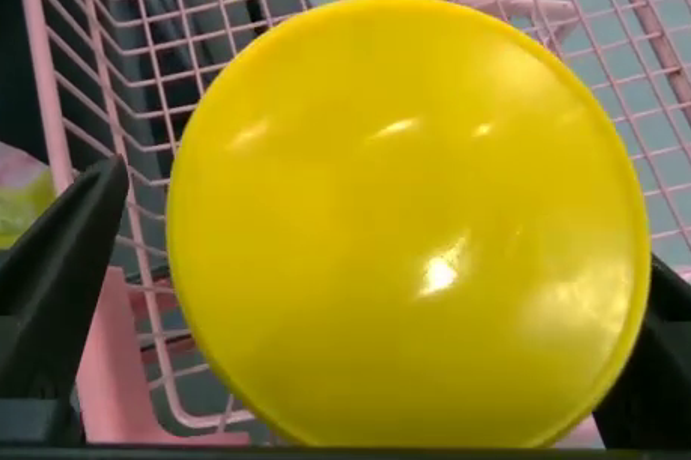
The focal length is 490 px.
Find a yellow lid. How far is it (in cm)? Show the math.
Pixel: (410, 236)
Endpoints: (169, 220), (645, 220)
Size in the image = 645 - 169 = 476 px
Actual size ≈ 6.5 cm
Distance = focal length × actual size / size in the image = 490 × 6.5 / 476 = 6.7 cm
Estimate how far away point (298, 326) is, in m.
0.063
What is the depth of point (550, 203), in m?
0.065
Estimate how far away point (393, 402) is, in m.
0.063
